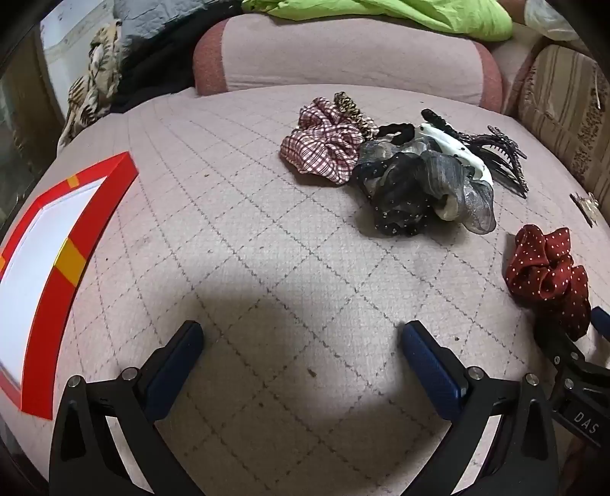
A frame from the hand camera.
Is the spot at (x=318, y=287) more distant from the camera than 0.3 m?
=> No.
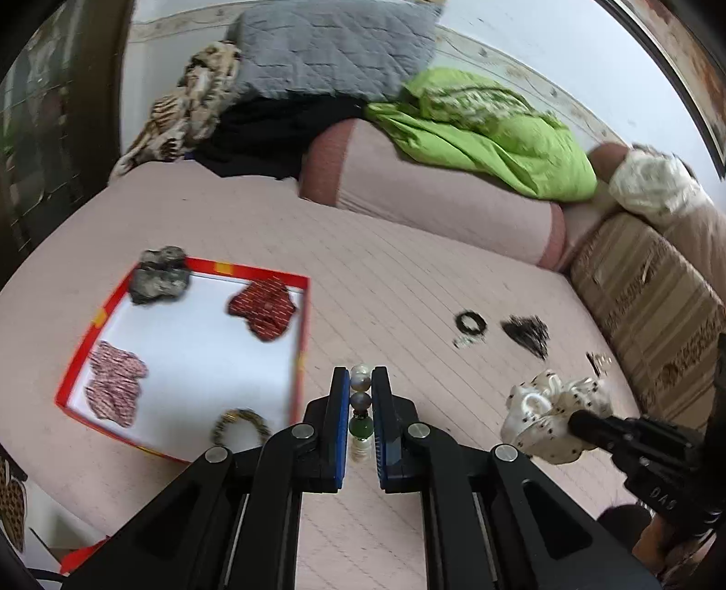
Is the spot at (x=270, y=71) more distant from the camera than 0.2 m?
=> Yes.
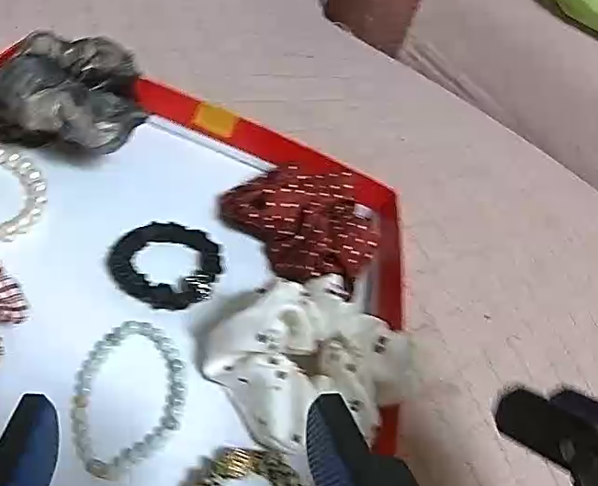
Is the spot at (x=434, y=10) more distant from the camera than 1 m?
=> No.
